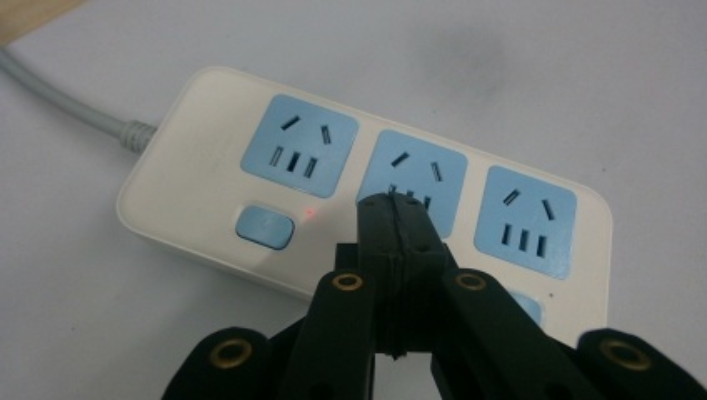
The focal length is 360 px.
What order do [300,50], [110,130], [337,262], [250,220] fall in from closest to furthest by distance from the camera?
[337,262], [250,220], [110,130], [300,50]

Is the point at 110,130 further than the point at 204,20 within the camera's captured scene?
No

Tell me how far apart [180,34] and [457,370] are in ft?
0.62

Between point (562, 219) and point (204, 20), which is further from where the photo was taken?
point (204, 20)

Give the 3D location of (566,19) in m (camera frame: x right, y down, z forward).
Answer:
(0.120, -0.103, 0.204)

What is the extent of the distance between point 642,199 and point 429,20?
0.14 m

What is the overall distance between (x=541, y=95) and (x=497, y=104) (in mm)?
25

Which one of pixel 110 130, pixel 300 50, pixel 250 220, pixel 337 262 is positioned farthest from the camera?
pixel 300 50

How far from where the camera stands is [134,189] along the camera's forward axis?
11.9 centimetres

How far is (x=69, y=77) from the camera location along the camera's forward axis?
16.4 centimetres

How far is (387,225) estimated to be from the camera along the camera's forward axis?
0.287ft

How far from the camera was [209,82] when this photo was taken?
13.5 centimetres

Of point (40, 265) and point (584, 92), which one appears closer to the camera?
point (40, 265)

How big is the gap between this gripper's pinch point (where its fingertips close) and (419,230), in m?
0.03

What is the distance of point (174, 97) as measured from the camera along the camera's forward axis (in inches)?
6.51

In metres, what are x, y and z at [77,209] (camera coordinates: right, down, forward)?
(-0.111, 0.004, 0.144)

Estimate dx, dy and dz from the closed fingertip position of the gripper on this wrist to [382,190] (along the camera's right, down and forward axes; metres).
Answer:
(0.000, -0.011, 0.012)

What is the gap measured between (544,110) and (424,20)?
3.09 inches

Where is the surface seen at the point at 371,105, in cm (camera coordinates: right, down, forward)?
(0.8, -4.5, 17.3)

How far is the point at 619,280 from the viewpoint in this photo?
15.3 cm

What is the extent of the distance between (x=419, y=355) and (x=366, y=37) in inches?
6.00

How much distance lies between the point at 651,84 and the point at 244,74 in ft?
0.69

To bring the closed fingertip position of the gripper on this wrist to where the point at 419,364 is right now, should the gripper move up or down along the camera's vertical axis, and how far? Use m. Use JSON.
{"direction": "down", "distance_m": 0.052}

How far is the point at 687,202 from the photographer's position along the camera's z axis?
169 mm

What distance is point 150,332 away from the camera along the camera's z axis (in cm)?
13.1

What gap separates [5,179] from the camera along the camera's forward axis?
146 mm

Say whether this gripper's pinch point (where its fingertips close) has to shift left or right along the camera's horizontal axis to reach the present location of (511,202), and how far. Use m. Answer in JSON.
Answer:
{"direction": "right", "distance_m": 0.046}
